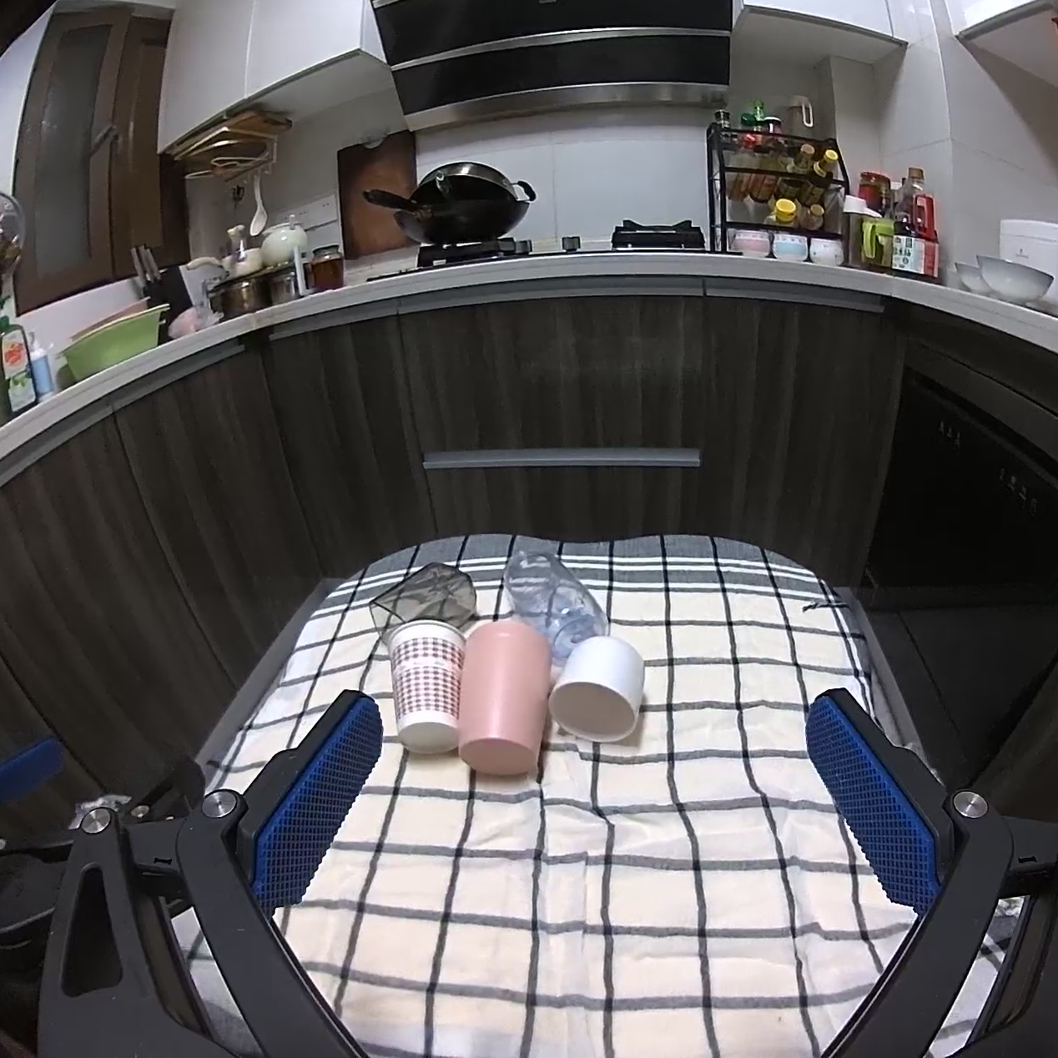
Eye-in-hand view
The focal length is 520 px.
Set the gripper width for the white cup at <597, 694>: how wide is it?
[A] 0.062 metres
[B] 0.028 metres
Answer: A
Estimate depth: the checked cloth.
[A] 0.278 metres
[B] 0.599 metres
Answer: A
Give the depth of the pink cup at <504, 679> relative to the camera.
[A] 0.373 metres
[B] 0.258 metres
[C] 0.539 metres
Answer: A
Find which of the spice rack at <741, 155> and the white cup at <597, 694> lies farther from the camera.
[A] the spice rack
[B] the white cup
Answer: A
